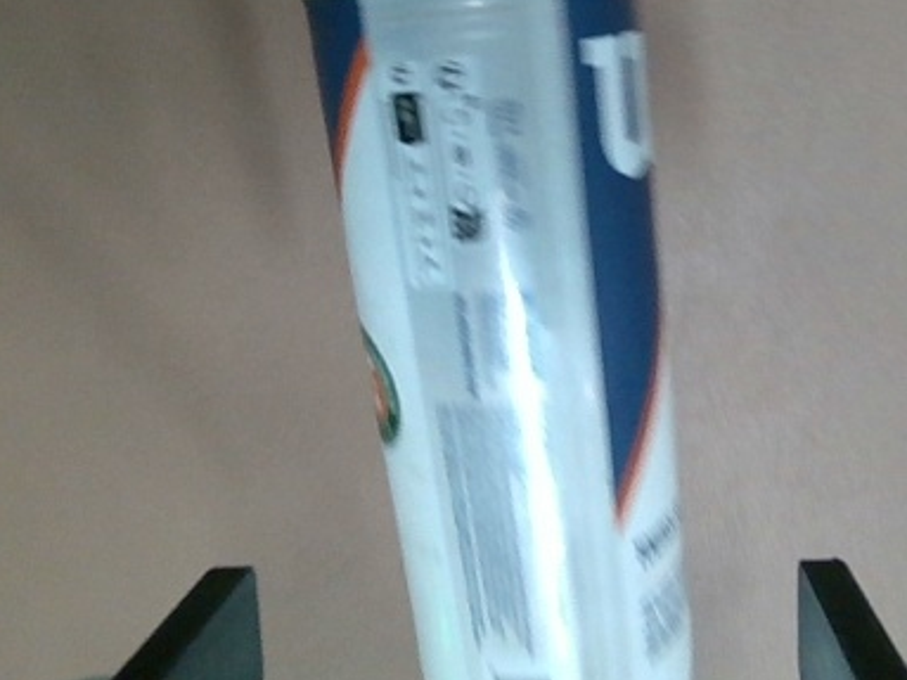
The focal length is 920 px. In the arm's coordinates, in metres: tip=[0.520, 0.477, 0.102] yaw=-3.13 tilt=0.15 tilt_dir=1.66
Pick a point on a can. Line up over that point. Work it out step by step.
Can: pixel (481, 72)
Where the gripper would land: (533, 525)
Gap right in the image ≈ -0.006 m
Gap up in the image ≈ 0.087 m
Image right, in the arm's axes = (cos(yaw), sin(yaw)) = (cos(-3.13), sin(-3.13)) = (-1.000, -0.012)
Image up, in the arm's axes = (-sin(yaw), cos(yaw)) = (0.012, -1.000)
Move = gap right · image right + gap up · image up = -0.006 · (-1.000, -0.012) + 0.087 · (0.012, -1.000) = (0.007, -0.087) m
Goal = tip + move = (0.520, 0.477) + (0.007, -0.087) = (0.527, 0.390) m
Length of the move = √(0.007² + (-0.087)²) = 0.087 m
Lined up before the move (within 0.02 m)? 0.087 ≥ 0.02, so no
